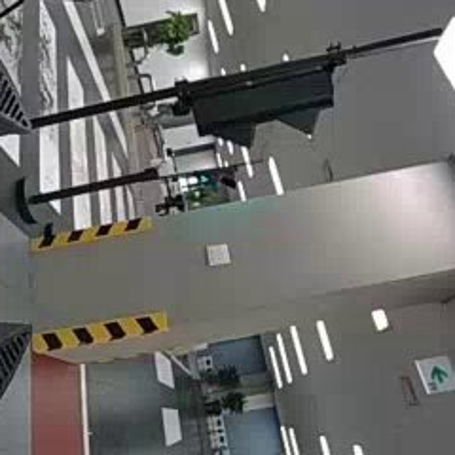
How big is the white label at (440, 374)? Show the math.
Actual size ≈ 24.2 cm
Edges: (421, 380), (453, 370)
Size in the image = √((453 − 421)² + (380 − 370)²) = 34 px
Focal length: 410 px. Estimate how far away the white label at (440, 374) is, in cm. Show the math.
Depth = focal length × actual size ÷ size in the image = 410 × 24.2 ÷ 34 = 291.8 cm
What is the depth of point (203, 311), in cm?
231.7
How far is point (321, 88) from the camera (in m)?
2.057
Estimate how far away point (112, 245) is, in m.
2.578
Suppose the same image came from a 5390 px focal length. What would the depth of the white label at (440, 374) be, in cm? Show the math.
Depth = focal length × actual size ÷ size in the image = 5390 × 24.2 ÷ 34 = 3836.4 cm
